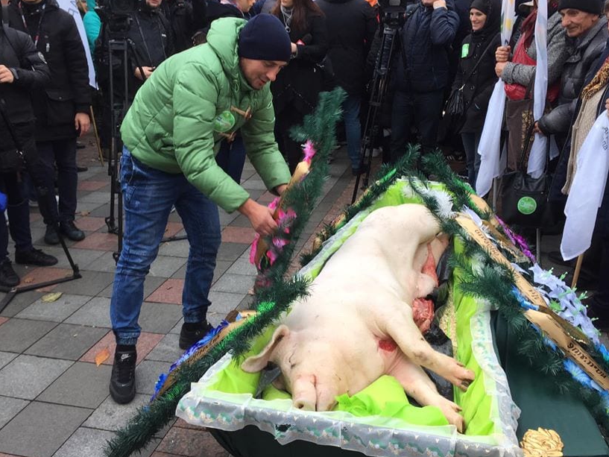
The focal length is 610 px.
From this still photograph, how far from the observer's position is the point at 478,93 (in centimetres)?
531

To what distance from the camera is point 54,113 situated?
489 cm

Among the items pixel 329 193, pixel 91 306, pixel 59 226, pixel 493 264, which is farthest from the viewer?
pixel 329 193

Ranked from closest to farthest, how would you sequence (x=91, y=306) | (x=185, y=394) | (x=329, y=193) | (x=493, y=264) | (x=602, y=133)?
1. (x=185, y=394)
2. (x=493, y=264)
3. (x=602, y=133)
4. (x=91, y=306)
5. (x=329, y=193)

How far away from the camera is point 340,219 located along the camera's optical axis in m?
3.70

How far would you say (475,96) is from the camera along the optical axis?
5.33 m

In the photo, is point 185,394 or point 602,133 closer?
point 185,394

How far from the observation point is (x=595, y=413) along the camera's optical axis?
2.16 meters

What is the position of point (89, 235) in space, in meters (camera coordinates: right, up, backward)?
(-1.87, -0.06, -5.39)

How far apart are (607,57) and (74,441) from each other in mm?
3610

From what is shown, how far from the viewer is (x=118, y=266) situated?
10.2ft

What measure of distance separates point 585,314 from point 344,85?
4.20m

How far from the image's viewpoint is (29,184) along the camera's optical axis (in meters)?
5.51

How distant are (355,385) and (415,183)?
1654 millimetres

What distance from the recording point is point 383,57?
5820 mm

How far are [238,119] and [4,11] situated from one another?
2931mm

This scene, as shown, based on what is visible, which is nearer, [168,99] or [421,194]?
[168,99]

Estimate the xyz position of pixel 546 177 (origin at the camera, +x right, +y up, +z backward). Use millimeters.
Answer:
(1689, 359, -4238)

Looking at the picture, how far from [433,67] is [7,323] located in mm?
4316

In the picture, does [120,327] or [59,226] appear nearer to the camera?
[120,327]

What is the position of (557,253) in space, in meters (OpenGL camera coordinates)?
(1.99, -0.20, -4.80)

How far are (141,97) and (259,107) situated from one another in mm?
581

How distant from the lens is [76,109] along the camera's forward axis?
16.5 ft
